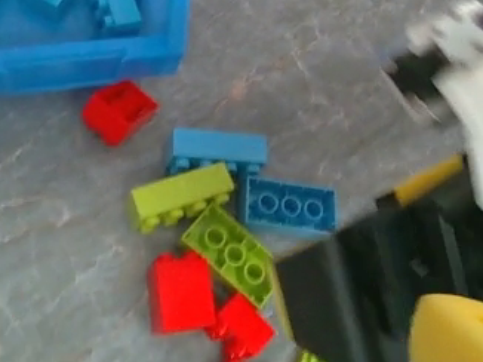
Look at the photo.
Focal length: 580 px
Should the jaws be shifted right to match up with the single red brick at <120, 110>?
no

How far forward of the tool tip is the single red brick at <120, 110>, along the tool axis?
Estimated 10.9 in.

